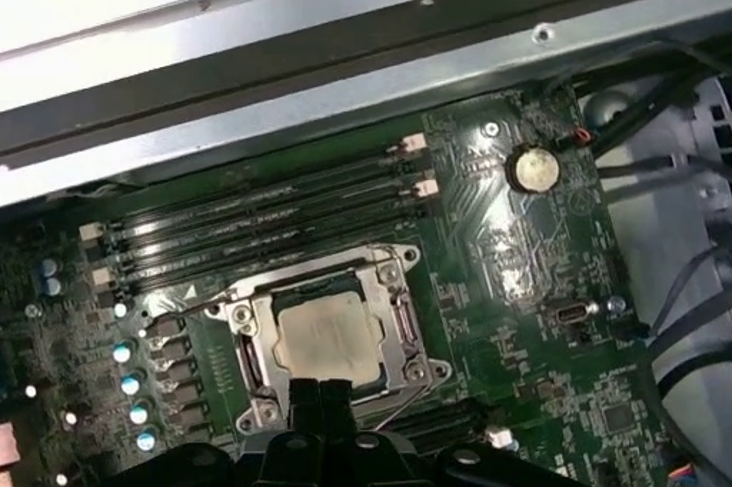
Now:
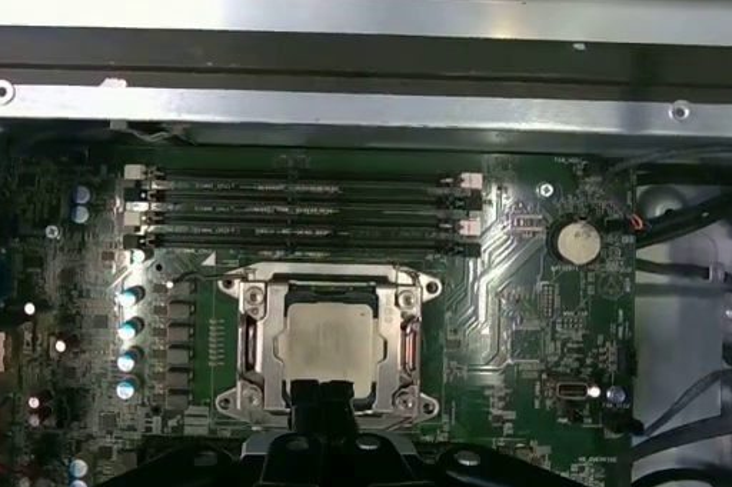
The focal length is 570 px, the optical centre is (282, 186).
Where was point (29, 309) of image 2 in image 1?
[30, 391]
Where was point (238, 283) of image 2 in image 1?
[223, 306]
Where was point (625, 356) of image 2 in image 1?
[614, 265]
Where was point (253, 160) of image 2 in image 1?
[203, 185]
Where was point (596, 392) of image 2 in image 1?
[595, 307]
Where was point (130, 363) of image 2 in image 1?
[143, 414]
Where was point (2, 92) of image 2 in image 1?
out of view
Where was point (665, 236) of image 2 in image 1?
[619, 138]
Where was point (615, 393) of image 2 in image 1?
[615, 303]
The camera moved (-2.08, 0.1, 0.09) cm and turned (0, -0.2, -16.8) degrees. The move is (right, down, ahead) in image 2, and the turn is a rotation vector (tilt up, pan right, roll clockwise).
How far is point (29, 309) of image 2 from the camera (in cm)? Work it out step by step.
Match in image 1: (30, 391)
Lens distortion: small
Without the rotation = (30, 391) rotated by (0, 0.2, 16.8) degrees = (-16, 309)
Parallax in x = -16 - 29 = -45 px
Pixels from centre = -16 - 282 = -298 px
Depth = (focal length · move right - pixels from centre · move ahead) / parallax = (570 · (-2.08) - (-298) · 0.09) / (-45) = (-1185.6 - (-26.82)) / (-45) = -1158.78 / (-45) = 25.8 cm
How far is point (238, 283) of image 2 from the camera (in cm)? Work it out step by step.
Match in image 1: (223, 306)
Lens distortion: small
Without the rotation = (223, 306) rotated by (0, 0.2, 16.8) degrees = (193, 284)
Parallax in x = 193 - 238 = -45 px
Pixels from centre = 193 - 282 = -89 px
Depth = (focal length · move right - pixels from centre · move ahead) / parallax = (570 · (-2.08) - (-89) · 0.09) / (-45) = (-1185.6 - (-8.01)) / (-45) = -1177.59 / (-45) = 26.2 cm
